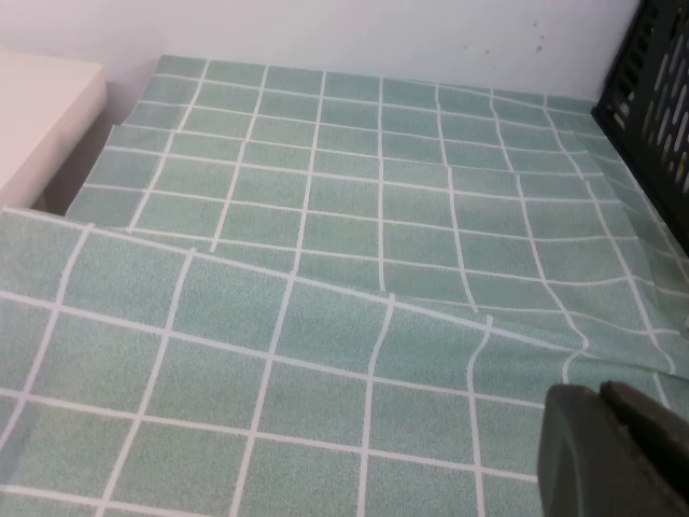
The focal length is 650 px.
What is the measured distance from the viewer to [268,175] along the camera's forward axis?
437 mm

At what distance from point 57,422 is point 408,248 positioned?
0.213 m

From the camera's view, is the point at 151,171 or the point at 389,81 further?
the point at 389,81

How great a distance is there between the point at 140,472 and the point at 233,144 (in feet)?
0.862

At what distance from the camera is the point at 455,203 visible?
1.442 ft

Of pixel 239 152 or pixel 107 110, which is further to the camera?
pixel 107 110

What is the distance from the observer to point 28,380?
10.73 inches

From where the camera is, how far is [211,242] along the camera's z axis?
1.224 feet

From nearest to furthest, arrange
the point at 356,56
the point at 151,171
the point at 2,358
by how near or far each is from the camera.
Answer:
1. the point at 2,358
2. the point at 151,171
3. the point at 356,56

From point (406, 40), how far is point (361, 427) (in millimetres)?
377

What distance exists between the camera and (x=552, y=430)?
0.363 ft

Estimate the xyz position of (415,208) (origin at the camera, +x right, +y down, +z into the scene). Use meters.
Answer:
(0.045, -0.038, 0.428)

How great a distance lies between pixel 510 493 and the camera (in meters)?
0.270

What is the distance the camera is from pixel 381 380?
11.97 inches

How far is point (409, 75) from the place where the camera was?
0.575 metres

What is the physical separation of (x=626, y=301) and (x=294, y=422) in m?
0.206

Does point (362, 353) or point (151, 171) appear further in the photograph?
point (151, 171)

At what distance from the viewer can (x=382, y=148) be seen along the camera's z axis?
486 millimetres

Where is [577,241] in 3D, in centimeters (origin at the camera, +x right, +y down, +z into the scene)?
(14.5, -1.5, 41.5)

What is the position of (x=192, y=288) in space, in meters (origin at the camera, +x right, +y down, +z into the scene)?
(-0.070, 0.010, 0.296)

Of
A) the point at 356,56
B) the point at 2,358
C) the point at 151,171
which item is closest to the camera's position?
the point at 2,358

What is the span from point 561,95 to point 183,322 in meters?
0.437

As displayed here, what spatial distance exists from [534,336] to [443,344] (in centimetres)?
4.5
